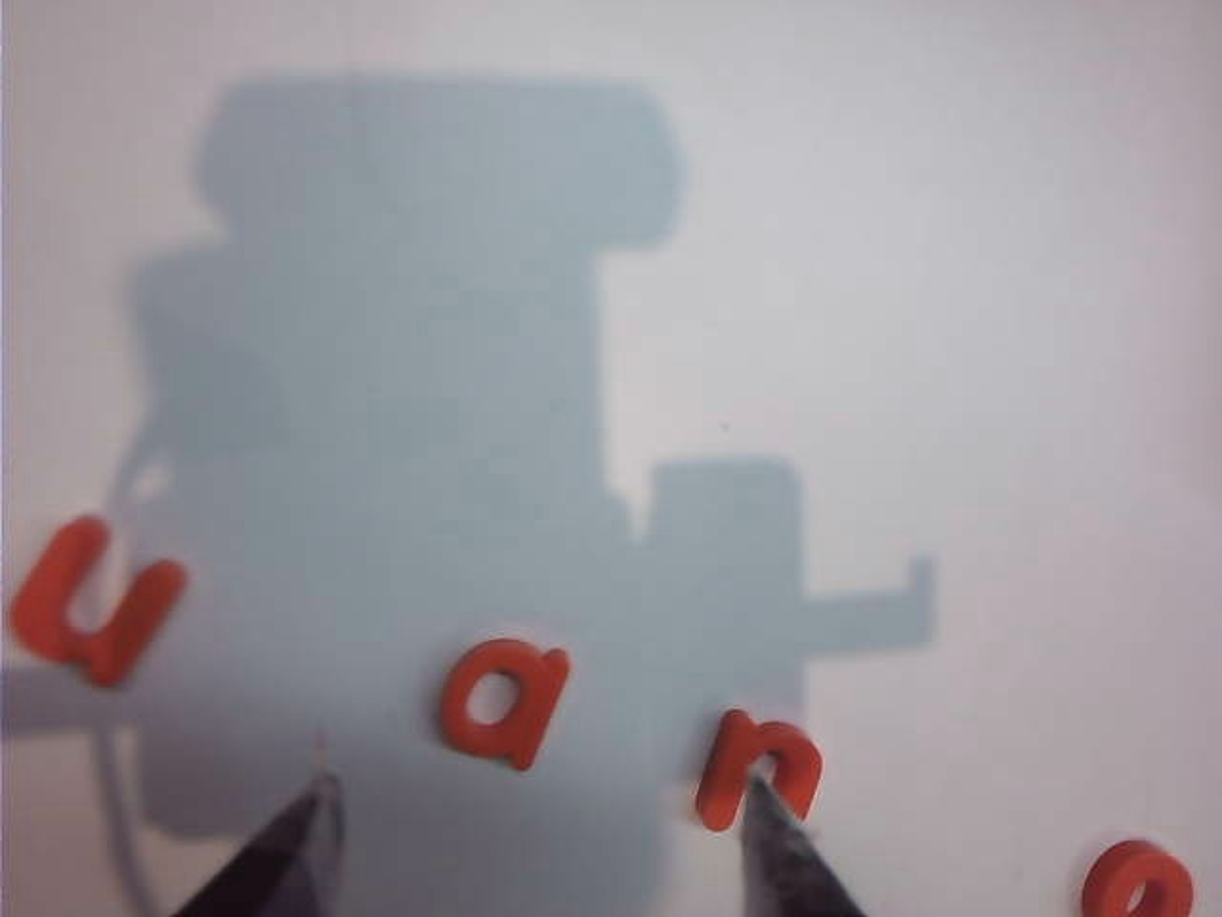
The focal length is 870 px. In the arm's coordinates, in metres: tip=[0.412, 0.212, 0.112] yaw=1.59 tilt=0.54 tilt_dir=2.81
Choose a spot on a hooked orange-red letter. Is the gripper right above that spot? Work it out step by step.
Hooked orange-red letter: at (541, 673)
Going straight down, the gripper lands at: (505, 629)
Offset right in the image ≈ 0.007 m
Offset up in the image ≈ -0.008 m
Image right, in the arm's axes = (cos(yaw), sin(yaw)) = (cos(1.59), sin(1.59)) = (-0.019, 1.000)
Image up, in the arm's axes = (-sin(yaw), cos(yaw)) = (-1.000, -0.019)
Move = offset right × image right + offset up × image up = 0.007 × (-0.019, 1.000) + (-0.008) × (-1.000, -0.019) = (0.008, 0.007) m
Goal = tip + move = (0.412, 0.212) + (0.008, 0.007) = (0.420, 0.219) m
Length of the move = √(0.008² + 0.007²) = 0.011 m
Lined up (within 0.02 m)? 0.011 < 0.02, so yes
